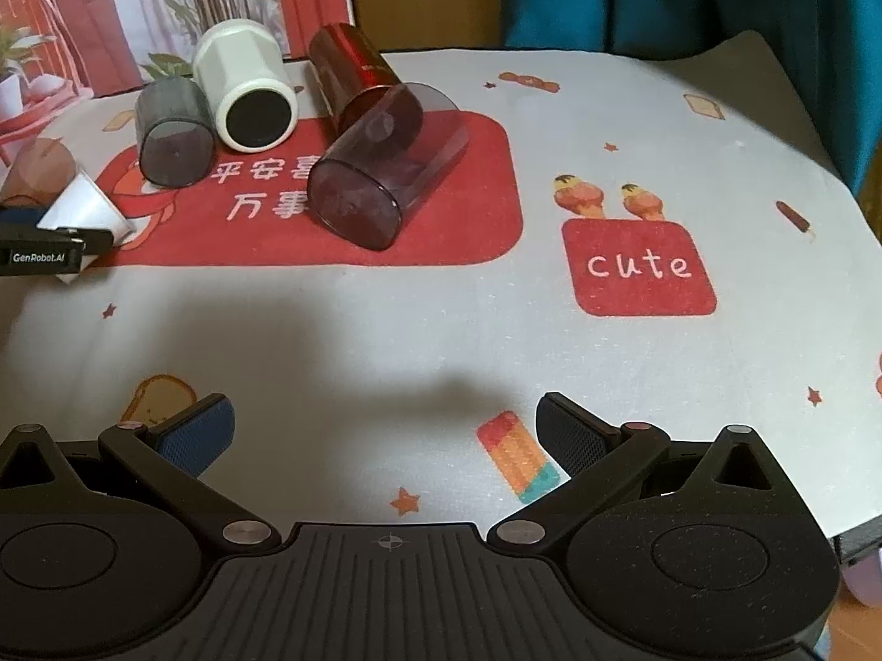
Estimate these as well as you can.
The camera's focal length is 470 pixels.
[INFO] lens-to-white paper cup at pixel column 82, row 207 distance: 0.264 metres
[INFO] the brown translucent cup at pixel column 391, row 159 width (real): 0.058 metres
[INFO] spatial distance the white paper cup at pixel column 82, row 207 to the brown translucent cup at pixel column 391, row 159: 0.212 metres
